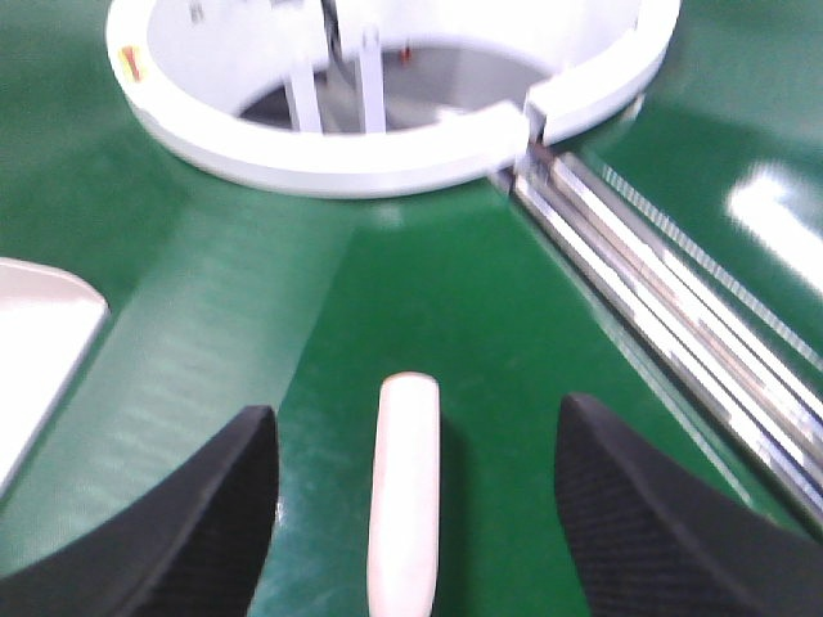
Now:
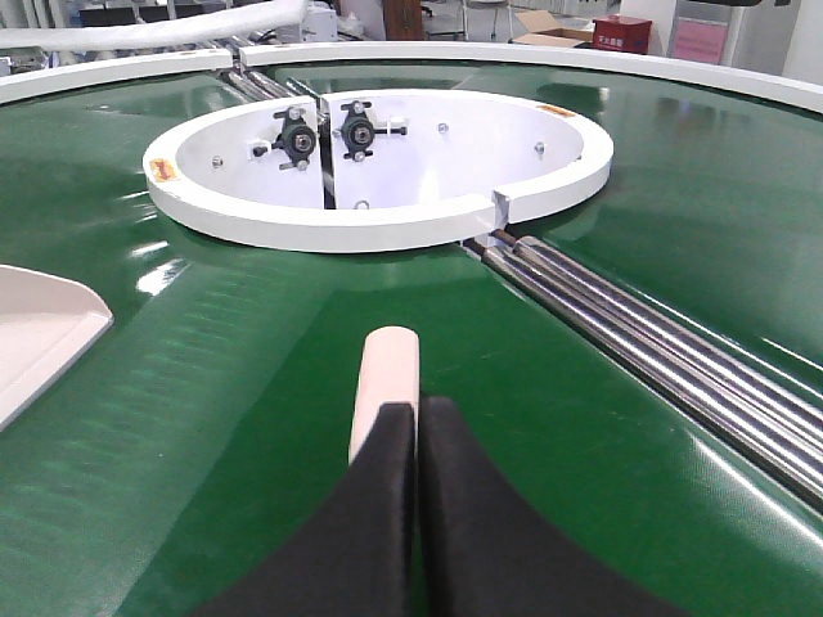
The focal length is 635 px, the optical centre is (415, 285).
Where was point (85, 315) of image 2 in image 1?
[77, 302]
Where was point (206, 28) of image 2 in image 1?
out of view
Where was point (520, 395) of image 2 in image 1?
[547, 420]
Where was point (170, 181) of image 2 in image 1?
[144, 84]
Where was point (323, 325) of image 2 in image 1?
[334, 313]
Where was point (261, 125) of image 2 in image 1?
out of view
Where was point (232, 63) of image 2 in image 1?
out of view
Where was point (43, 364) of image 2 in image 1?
[44, 379]
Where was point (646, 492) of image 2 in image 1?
hidden
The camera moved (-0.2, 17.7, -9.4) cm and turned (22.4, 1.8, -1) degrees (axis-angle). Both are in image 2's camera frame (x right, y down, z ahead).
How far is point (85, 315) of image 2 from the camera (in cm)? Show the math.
Match in image 1: (77, 302)
Lens distortion: small
With the camera's turn undone = (77, 302) rotated by (-22.4, -1.8, 1) degrees = (15, 563)
Parallax in y = 563 - 315 = 248 px
Pixels from centre = 563 - 285 = 278 px
Depth = (focal length * move down - pixels from centre * move ahead) / parallax = (635 * 17.7 - 278 * (-9.4)) / 248 = (11239.5 - (-2613.2)) / 248 = 13852.7 / 248 = 55.9 cm
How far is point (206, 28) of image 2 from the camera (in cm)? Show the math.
Match in image 1: out of view, so can't triangulate
Estimated depth ~ 184.3 cm
